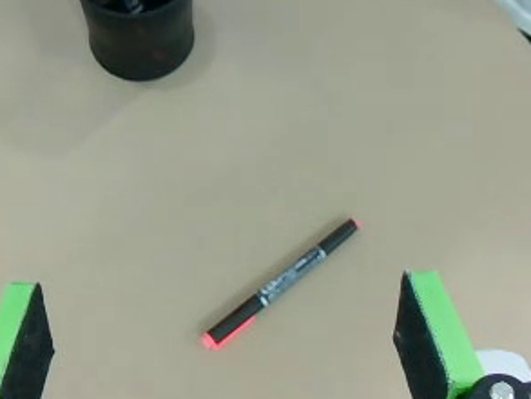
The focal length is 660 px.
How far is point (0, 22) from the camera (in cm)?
50.9
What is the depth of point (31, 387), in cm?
12.1
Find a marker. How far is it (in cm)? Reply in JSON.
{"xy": [241, 316], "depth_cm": 42.0}
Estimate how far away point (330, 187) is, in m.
0.465
